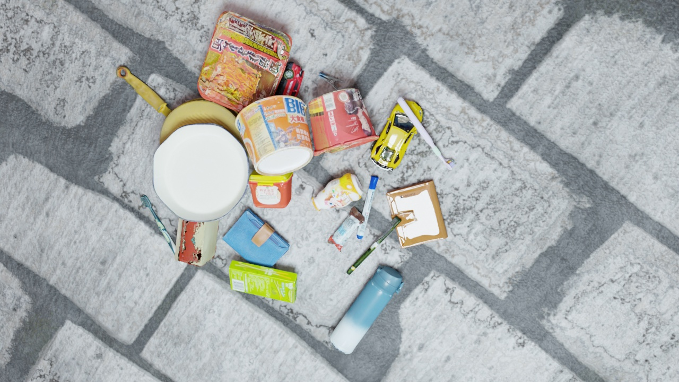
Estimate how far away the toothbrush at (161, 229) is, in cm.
115.5
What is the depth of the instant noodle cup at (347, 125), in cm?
99.0
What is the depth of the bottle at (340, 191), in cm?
105.4
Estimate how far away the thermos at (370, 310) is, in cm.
109.8
